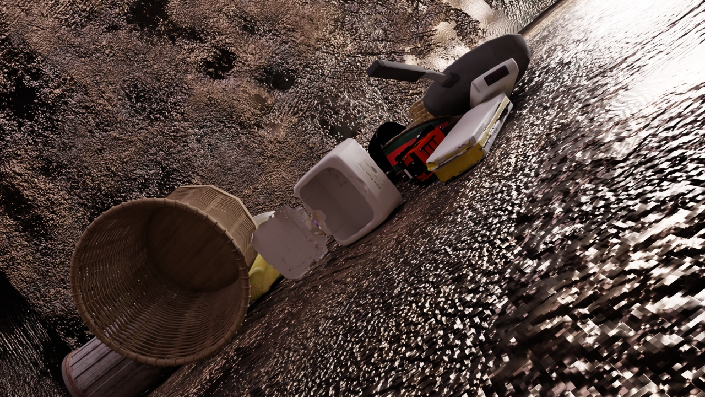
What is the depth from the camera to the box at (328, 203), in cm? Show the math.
Opposite edges: (271, 266), (380, 167)
True size across the view ≈ 18.8 cm
Size in pixels = √((380 − 271)² + (266 − 167)²) = 147 px
Focal length ≈ 510 px
Depth = focal length × true size / size in pixels = 510 × 18.8 / 147 = 65.2 cm
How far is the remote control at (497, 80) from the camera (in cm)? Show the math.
Opposite edges: (469, 99), (518, 71)
True size across the view ≈ 7.8 cm
Size in pixels = √((518 − 469)² + (99 − 71)²) = 56 px
Depth = focal length × true size / size in pixels = 510 × 7.8 / 56 = 71.0 cm
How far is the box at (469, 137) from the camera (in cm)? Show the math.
Opposite edges: (507, 97), (438, 179)
True size across the view ≈ 12.7 cm
Size in pixels = √((507 − 438)² + (179 − 97)²) = 107 px
Depth = focal length × true size / size in pixels = 510 × 12.7 / 107 = 60.5 cm
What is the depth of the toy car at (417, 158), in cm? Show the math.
Opposite edges: (405, 173), (445, 134)
True size across the view ≈ 7.0 cm
Size in pixels = √((445 − 405)² + (173 − 134)²) = 56 px
Depth = focal length × true size / size in pixels = 510 × 7.0 / 56 = 63.8 cm
